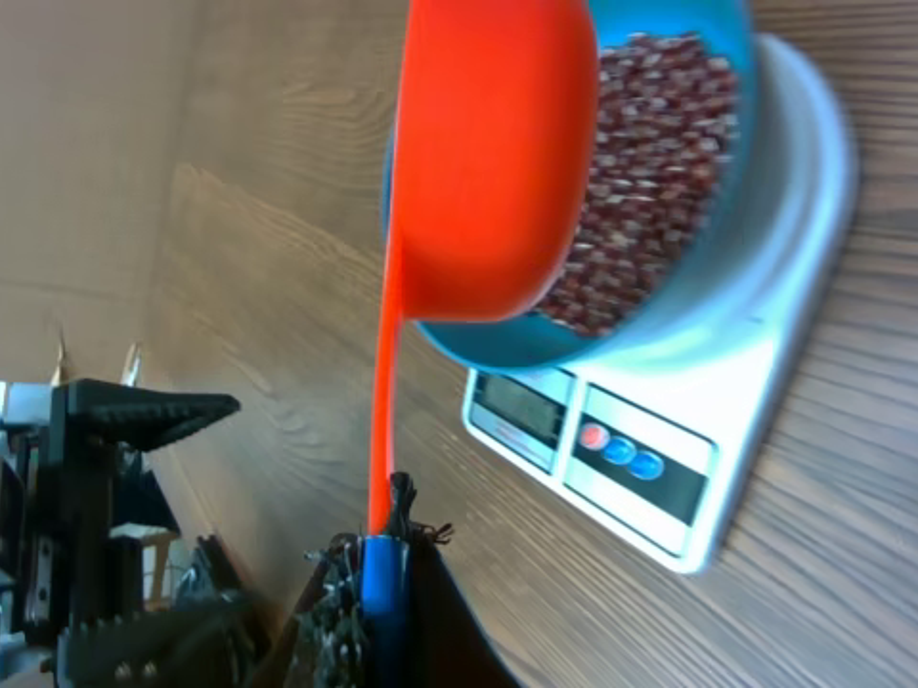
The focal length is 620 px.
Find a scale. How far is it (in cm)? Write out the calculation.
Location: (632, 427)
Edges: (566, 500), (841, 109)
Span in the image = sqrt((841 - 566)^2 + (500 - 109)^2) = 478 px
Actual span: about 19.7 cm
Depth = focal length * actual span / span in the image = 620 * 19.7 / 478 = 25.6 cm
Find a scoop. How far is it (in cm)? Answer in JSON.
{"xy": [496, 104], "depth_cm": 9.9}
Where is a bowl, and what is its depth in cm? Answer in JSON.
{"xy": [517, 344], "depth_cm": 26.0}
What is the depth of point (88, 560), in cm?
29.5
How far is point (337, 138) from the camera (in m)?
0.539
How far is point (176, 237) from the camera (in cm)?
87.0
